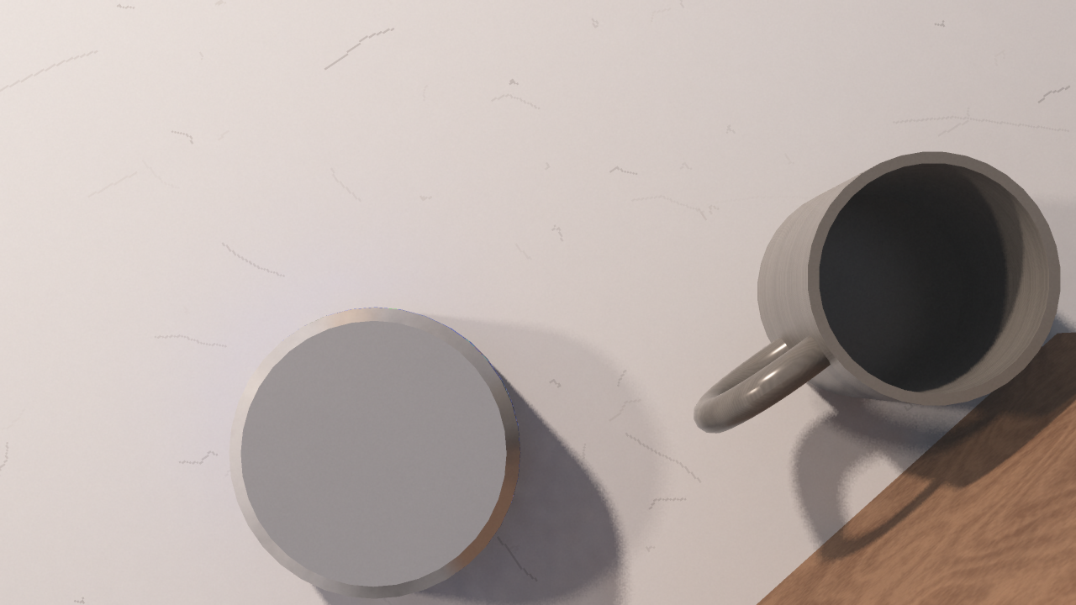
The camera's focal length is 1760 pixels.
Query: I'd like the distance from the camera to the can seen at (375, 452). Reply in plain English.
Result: It's roughly 51.0 centimetres from the lens.
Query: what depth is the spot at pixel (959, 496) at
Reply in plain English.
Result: That's 47.2 centimetres.
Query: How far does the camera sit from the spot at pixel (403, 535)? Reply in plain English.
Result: 50.9 centimetres.
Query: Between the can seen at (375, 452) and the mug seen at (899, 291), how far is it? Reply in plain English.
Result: It comes to 17.0 centimetres.
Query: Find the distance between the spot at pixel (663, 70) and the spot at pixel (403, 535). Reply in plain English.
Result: It's about 16.6 centimetres.
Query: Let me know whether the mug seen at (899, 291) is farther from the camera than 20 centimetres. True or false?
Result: True.
